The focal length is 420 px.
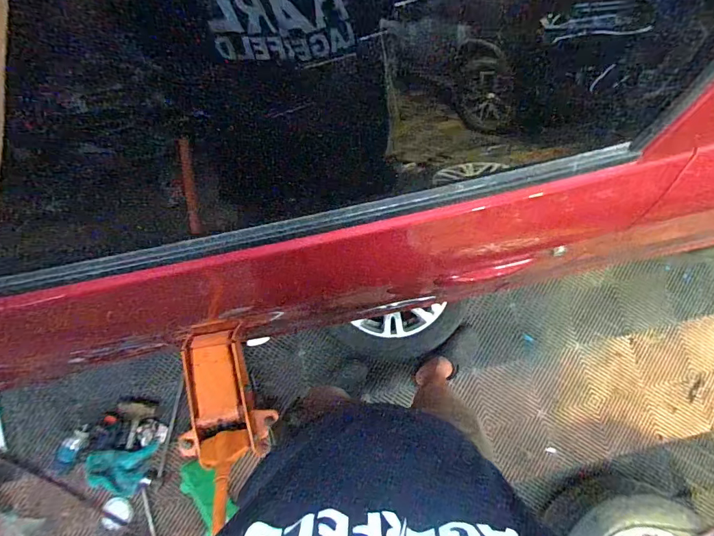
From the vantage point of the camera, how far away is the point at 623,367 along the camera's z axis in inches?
62.26

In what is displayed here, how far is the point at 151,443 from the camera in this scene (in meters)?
1.470

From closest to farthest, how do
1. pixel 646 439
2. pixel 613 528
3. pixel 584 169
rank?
pixel 584 169
pixel 613 528
pixel 646 439

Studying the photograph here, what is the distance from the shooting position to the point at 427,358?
4.728ft

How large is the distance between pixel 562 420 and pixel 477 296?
563 millimetres

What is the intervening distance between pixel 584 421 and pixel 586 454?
11.5 centimetres

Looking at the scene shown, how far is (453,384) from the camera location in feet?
5.056

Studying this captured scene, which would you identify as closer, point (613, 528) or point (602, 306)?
point (613, 528)

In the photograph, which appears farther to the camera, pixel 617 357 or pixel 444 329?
pixel 617 357

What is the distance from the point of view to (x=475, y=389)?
1549mm

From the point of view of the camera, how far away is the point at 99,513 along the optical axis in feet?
4.754

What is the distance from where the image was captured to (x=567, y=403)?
1570 mm

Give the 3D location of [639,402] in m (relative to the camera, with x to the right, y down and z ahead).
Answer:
(1.054, 0.500, 1.568)

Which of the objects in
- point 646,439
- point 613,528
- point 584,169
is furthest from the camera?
point 646,439

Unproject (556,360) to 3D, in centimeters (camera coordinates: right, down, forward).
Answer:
(75.4, 34.8, 158.7)

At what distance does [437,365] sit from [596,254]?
0.756m

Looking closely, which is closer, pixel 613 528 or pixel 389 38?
pixel 389 38

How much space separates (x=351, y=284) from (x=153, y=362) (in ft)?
2.587

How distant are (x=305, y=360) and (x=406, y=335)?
15.16 inches

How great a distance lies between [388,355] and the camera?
1462mm

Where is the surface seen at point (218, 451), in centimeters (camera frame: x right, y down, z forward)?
(-45.6, 60.5, 138.7)

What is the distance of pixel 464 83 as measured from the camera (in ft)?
1.693

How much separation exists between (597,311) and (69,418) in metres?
1.970
